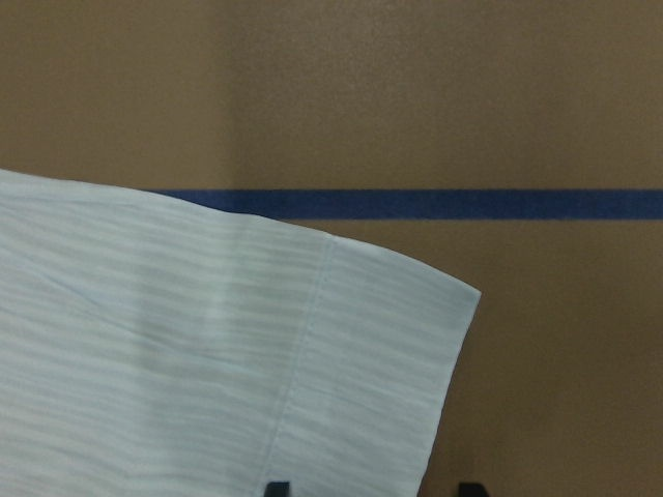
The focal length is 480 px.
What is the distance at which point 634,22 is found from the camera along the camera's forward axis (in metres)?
0.16

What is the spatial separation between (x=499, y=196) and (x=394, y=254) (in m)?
0.04

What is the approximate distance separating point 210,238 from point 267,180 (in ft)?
0.09

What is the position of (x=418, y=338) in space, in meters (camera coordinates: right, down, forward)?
(0.028, 0.030, 0.156)

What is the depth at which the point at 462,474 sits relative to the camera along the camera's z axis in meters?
0.15

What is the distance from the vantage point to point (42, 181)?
162 millimetres

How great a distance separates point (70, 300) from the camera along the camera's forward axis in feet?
0.52

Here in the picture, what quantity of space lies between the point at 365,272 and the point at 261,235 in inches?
1.43

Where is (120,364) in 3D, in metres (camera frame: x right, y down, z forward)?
(-0.070, 0.039, 0.158)

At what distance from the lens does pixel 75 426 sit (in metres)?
0.16

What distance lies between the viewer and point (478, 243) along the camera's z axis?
6.20 inches

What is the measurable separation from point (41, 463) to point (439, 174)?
16.2 centimetres

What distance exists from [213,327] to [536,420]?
0.11 m

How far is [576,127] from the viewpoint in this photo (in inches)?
6.20

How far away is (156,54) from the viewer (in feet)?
0.54

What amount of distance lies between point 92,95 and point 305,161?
7.6 centimetres

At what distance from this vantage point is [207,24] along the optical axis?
0.534 ft

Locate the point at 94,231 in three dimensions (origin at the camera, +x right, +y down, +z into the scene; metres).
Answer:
(-0.079, -0.005, 0.160)
